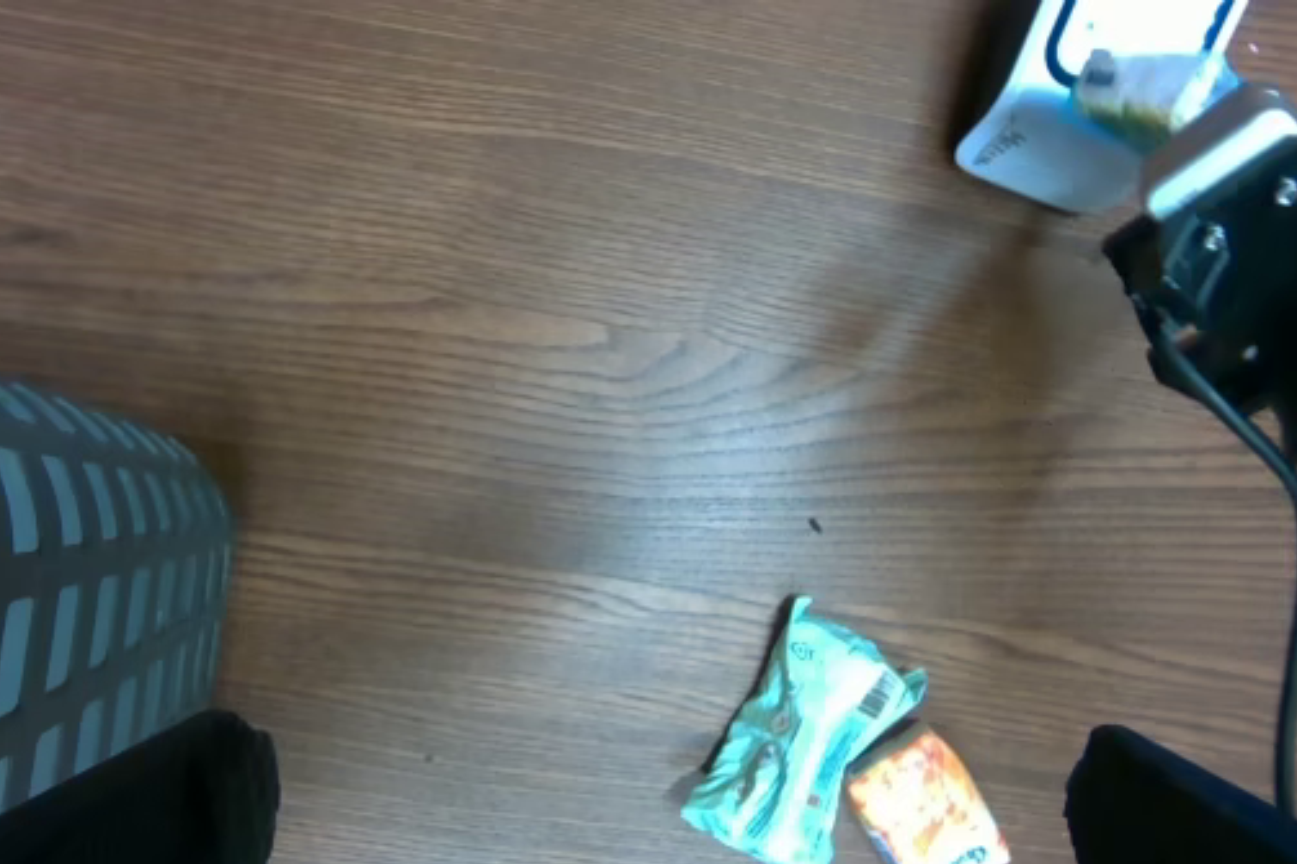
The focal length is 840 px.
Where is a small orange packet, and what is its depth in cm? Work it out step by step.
Pixel: (914, 798)
Opposite edges: (878, 845), (976, 787)
Apparent size = √((976 − 878)² + (845 − 787)²) = 114 px
True size ≈ 5.5 cm
Depth = focal length × true size / apparent size = 840 × 5.5 / 114 = 40.5 cm
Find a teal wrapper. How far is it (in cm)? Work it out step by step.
Pixel: (828, 700)
Opposite edges: (746, 850), (863, 641)
Apparent size = √((863 − 746)² + (850 − 641)²) = 240 px
True size ≈ 11.0 cm
Depth = focal length × true size / apparent size = 840 × 11.0 / 240 = 38.5 cm
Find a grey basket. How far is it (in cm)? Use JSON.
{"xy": [68, 635], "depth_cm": 21.2}
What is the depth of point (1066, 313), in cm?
44.4
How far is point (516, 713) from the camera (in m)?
0.40
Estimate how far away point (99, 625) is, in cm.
23.1
